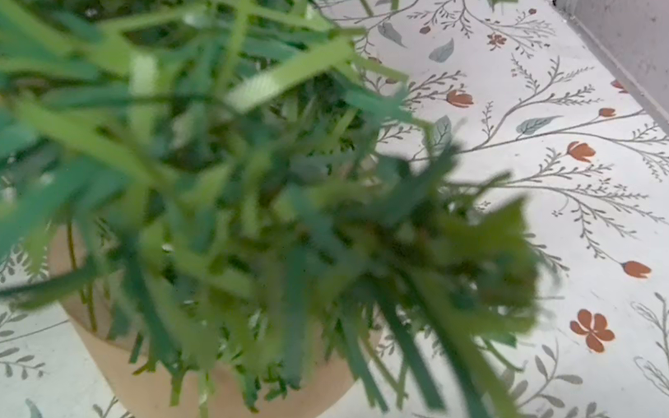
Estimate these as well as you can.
> Which has the lower depth value, the surface at (578, 65) or the surface at (67, 324)?
The surface at (67, 324).
> Which has the lower depth value, the surface at (442, 127) or the surface at (84, 359)?
The surface at (84, 359).
> Which has the lower depth value, the surface at (600, 306) or the surface at (571, 107)?
The surface at (600, 306).
> how far away is the surface at (420, 75) from the camera in this shot
33.2 centimetres.
> Please compute the straight-line distance between the surface at (442, 127) and the surface at (600, 306).
12.3 centimetres.
